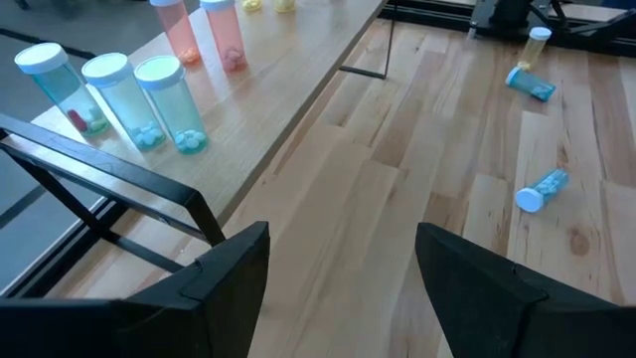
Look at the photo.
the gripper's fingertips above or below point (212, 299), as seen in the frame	above
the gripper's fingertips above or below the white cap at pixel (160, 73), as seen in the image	below
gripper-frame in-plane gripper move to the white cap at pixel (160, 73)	left: 11 centimetres; up: 5 centimetres
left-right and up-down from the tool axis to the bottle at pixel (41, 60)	left: 18 centimetres; up: 6 centimetres
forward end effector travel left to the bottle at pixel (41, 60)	11 centimetres
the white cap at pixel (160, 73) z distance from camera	19 centimetres
